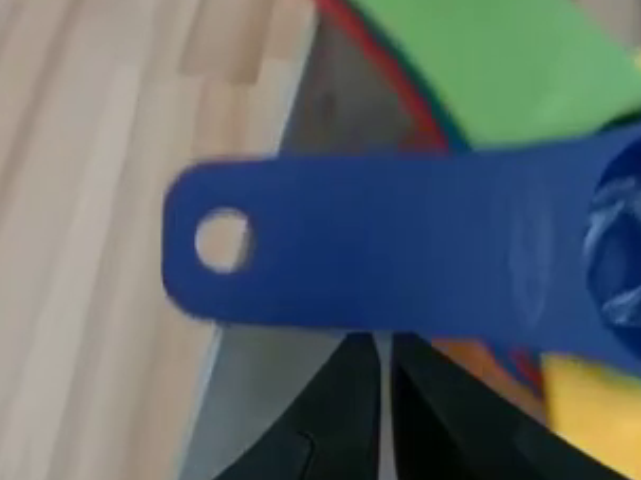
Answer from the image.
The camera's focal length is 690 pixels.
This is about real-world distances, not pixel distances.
pixel (60, 185) distance from pixel (130, 267)	1.4 inches
range to pixel (60, 185)	8.8 inches
depth at pixel (81, 223)	8.7 inches
distance from camera to pixel (130, 267)	8.7 inches
sensor-to-pixel (51, 146) distance	9.0 inches
pixel (187, 91) z distance from camera	9.6 inches
pixel (267, 466) depth	2.5 inches
